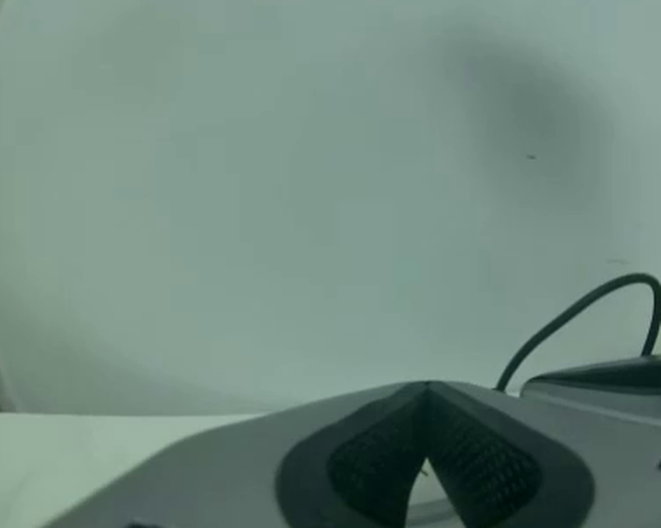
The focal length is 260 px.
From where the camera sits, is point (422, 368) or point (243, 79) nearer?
point (243, 79)

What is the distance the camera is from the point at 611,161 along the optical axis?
142mm

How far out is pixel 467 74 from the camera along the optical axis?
0.475ft

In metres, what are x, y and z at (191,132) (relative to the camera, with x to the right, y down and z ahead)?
(-0.097, -0.085, 0.169)

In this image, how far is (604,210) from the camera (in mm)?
154

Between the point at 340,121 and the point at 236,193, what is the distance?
0.266 feet

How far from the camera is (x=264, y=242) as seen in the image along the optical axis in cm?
18.3

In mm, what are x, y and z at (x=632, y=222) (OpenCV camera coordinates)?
(297, -41, 150)

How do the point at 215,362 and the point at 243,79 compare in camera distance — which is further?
the point at 215,362

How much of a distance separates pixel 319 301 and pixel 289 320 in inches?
1.03

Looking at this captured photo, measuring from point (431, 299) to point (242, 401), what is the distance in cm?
17.6

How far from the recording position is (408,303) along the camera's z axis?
190mm

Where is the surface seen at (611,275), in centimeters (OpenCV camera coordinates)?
(27.2, 1.5, 16.5)

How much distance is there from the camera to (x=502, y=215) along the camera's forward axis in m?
0.17

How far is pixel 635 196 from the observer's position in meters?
0.14

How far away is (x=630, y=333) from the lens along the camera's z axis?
171 millimetres

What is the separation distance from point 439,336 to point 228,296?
16.2 cm

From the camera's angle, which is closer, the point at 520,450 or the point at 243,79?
the point at 520,450

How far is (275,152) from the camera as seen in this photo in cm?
16.9

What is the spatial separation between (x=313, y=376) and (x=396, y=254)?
4.60 inches
